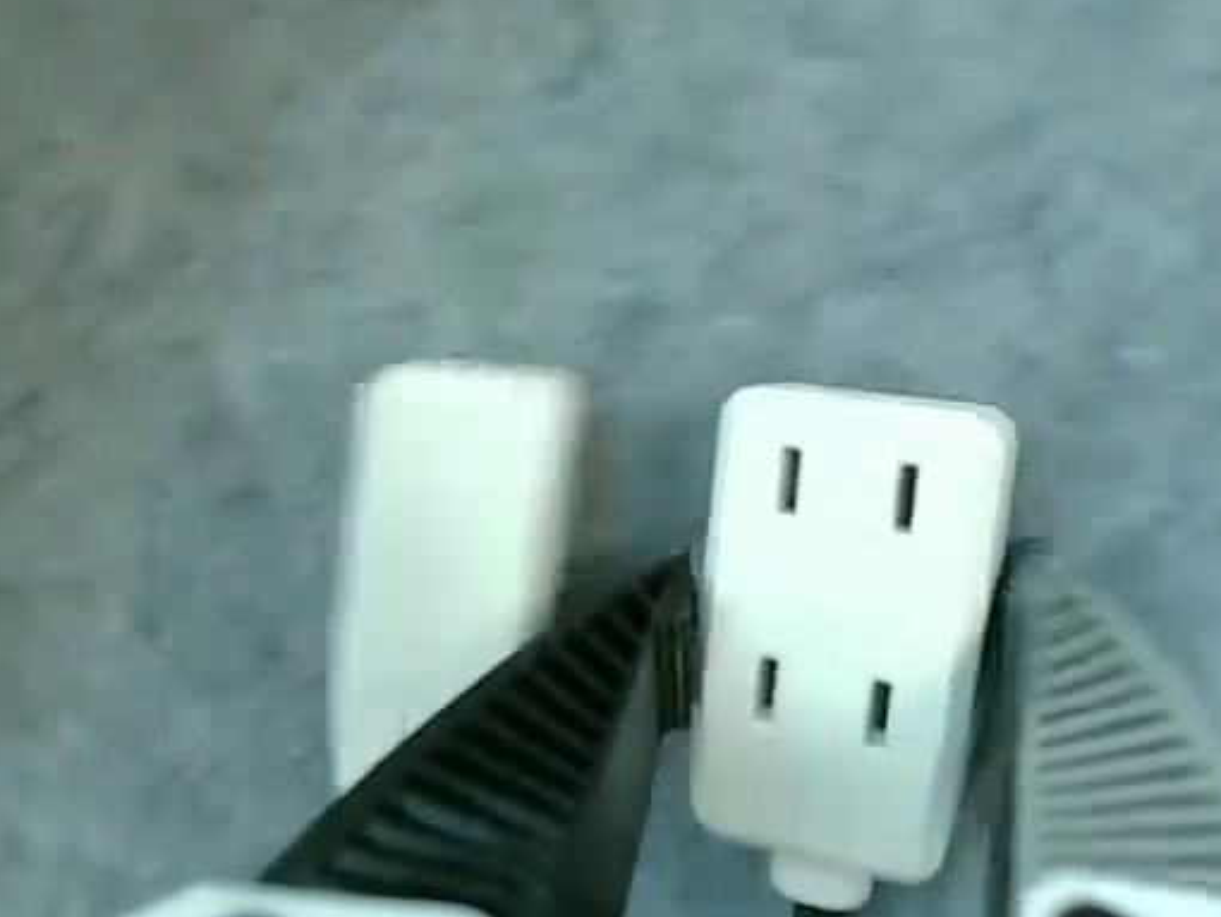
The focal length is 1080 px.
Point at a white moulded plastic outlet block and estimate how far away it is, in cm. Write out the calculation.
Pixel: (860, 506)
Opposite edges: (813, 904), (873, 395)
Size in pixels = sqrt((873 - 813)**2 + (904 - 395)**2) = 513 px
Physical size ~ 5.5 cm
Distance from the camera = focal length * physical size / size in pixels = 1080 * 5.5 / 513 = 11.6 cm
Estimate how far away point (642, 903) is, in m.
0.132
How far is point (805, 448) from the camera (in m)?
0.113
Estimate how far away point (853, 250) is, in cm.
12.4
